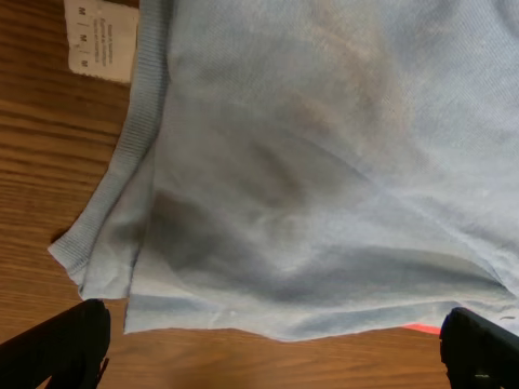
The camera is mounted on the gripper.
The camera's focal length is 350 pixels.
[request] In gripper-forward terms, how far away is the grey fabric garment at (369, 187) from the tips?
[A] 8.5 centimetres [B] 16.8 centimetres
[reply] A
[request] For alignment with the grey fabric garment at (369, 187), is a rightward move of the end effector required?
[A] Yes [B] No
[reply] A
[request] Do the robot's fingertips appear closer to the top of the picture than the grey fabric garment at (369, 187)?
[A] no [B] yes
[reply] A
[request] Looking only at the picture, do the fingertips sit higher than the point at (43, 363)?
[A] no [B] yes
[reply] B
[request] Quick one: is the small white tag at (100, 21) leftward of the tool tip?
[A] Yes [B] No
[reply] A
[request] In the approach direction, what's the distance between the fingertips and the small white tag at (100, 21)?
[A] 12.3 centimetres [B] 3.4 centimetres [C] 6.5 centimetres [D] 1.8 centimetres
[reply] C
